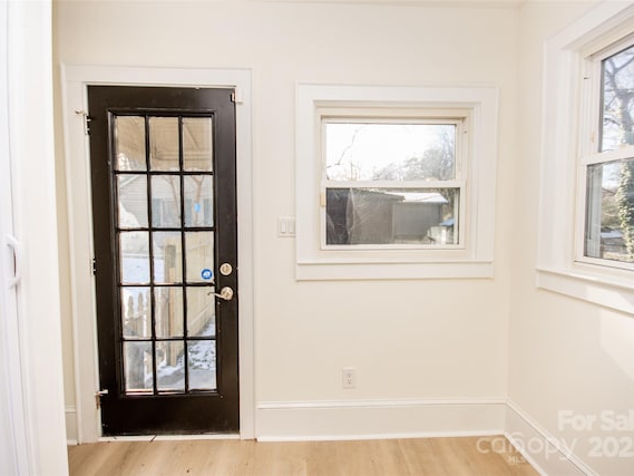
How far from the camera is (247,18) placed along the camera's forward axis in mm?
1836

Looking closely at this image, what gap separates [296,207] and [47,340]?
4.08 feet

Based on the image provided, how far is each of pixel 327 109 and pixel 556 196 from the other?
1.30 m

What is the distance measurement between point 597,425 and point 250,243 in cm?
185

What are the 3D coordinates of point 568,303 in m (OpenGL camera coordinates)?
(1.20, -0.31, -1.56)

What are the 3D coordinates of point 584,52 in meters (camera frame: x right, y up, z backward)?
(1.28, 0.88, -1.57)

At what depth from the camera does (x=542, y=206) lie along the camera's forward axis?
1.73 metres

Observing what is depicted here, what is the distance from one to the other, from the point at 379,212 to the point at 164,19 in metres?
1.62

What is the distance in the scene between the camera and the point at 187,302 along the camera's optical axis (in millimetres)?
1940

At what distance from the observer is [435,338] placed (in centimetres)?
199

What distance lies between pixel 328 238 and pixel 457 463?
141 cm

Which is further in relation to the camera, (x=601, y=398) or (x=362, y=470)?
(x=362, y=470)

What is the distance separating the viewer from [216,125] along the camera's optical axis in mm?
1868

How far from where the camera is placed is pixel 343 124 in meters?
1.99

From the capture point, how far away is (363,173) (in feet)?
6.58

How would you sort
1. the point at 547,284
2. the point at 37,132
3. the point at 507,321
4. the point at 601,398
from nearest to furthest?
1. the point at 37,132
2. the point at 601,398
3. the point at 547,284
4. the point at 507,321

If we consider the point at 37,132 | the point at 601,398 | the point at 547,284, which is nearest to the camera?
the point at 37,132

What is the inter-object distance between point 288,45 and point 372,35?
0.49 metres

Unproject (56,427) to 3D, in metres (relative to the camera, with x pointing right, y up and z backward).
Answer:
(-0.81, -0.59, -1.02)

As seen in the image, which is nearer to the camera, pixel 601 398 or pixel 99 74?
pixel 601 398

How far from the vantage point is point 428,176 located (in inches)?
79.5

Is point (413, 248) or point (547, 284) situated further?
point (413, 248)

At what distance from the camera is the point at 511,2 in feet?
6.05
